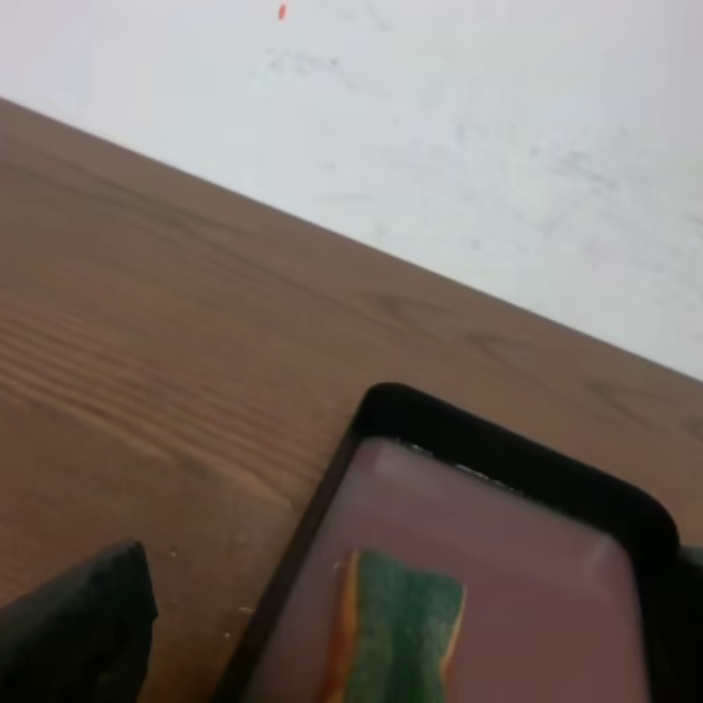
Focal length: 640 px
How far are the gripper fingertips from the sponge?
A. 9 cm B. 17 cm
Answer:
B
